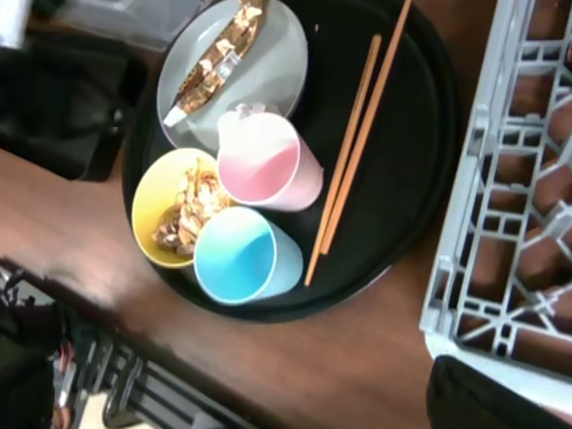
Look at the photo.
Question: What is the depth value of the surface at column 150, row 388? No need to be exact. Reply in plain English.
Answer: Seen from the camera, the surface at column 150, row 388 lies at a depth of 45 cm.

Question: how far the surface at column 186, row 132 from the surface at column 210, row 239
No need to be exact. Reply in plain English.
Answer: The direct distance between the surface at column 186, row 132 and the surface at column 210, row 239 works out to 18 cm.

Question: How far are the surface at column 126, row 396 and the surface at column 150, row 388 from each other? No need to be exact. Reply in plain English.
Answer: The estimated distance from the surface at column 150, row 388 to the surface at column 126, row 396 is 3 cm.

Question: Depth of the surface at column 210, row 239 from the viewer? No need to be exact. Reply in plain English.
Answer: The depth of the surface at column 210, row 239 is 37 cm.

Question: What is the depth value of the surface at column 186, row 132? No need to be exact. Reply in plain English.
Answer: The z-distance from the camera to the surface at column 186, row 132 is 50 cm.

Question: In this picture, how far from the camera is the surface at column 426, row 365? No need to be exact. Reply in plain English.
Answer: The camera sees the surface at column 426, row 365 at a depth of 36 cm.

